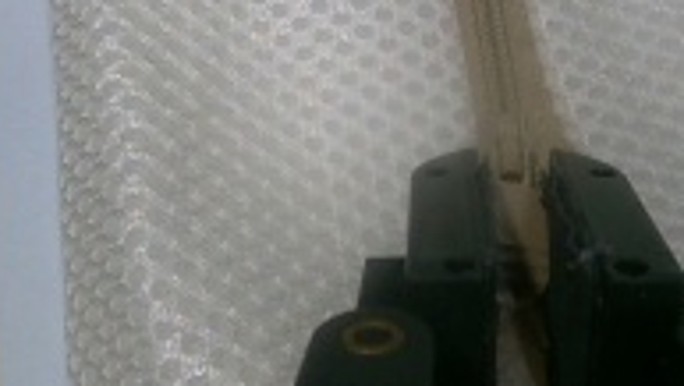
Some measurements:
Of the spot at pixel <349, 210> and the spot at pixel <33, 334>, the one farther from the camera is the spot at pixel <33, 334>.
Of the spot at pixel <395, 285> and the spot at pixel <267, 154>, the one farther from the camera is the spot at pixel <267, 154>.
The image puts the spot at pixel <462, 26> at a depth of 125 millimeters.
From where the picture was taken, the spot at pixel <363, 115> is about 123 millimeters away.
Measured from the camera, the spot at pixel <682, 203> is 111 millimeters away.
